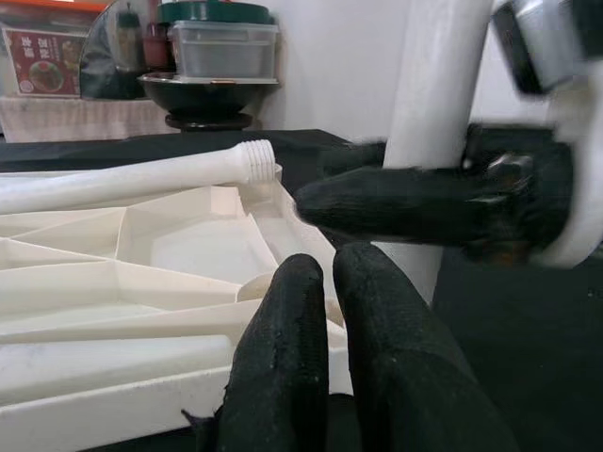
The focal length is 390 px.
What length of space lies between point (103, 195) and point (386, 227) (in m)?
0.35

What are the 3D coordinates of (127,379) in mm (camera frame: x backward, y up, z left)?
(-194, -78, 91)

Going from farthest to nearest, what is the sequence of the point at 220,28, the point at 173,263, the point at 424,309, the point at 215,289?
the point at 220,28 > the point at 173,263 > the point at 215,289 > the point at 424,309

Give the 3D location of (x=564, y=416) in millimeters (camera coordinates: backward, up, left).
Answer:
(-211, -104, -141)

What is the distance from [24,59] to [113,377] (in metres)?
1.30

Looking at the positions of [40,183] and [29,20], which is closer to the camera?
[40,183]

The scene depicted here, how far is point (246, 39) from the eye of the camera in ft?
3.29

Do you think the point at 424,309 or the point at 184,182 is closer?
the point at 424,309

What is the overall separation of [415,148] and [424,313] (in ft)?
0.38

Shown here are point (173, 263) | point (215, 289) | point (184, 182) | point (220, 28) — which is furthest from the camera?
point (220, 28)

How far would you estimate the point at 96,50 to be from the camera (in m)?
1.16

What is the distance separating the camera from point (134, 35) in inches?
47.95

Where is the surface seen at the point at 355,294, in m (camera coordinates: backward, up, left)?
(-0.078, -0.014, -0.010)

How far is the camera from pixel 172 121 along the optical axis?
1074 mm

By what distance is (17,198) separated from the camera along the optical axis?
37.1 cm

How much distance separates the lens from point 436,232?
139 millimetres

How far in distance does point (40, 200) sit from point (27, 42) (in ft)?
3.38

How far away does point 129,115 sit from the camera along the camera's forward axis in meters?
1.24

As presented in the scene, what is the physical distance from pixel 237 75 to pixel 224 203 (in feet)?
2.38

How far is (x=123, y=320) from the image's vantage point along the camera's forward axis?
0.699 feet

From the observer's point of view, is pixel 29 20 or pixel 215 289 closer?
pixel 215 289

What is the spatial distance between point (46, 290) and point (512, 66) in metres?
0.30

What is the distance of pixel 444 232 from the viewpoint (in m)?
0.14
